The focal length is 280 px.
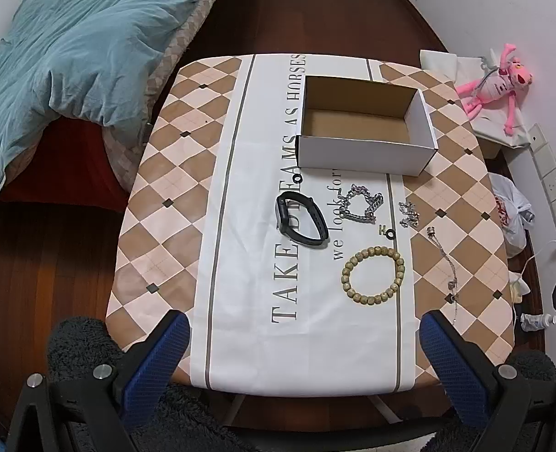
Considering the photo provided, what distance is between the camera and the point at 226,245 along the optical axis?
347mm

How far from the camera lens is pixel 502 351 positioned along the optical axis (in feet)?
0.870

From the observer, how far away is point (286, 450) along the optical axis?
269 millimetres

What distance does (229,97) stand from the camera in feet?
1.454

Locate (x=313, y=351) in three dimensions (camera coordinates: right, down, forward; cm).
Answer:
(3.8, 14.2, 29.6)

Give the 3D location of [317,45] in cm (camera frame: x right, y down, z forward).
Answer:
(17.4, -88.3, 116.2)

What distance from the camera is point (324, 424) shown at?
2.002ft

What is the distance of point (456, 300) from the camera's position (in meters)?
0.300

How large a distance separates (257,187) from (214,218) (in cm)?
7.1

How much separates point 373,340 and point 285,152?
10.87 inches

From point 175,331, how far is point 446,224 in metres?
0.366

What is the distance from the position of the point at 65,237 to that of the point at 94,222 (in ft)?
0.540

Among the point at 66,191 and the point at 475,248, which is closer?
the point at 475,248

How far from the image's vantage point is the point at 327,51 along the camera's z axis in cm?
114.2

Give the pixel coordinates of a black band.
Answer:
(302,225)

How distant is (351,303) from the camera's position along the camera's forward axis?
31.2 cm

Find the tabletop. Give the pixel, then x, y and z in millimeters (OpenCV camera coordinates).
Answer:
(191, 176), at (-125, -71, 387)

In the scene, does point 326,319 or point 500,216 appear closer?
point 326,319

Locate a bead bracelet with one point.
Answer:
(373, 275)

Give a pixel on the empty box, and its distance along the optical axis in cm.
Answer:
(365, 150), 32.9 cm

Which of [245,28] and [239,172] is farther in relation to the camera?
[245,28]
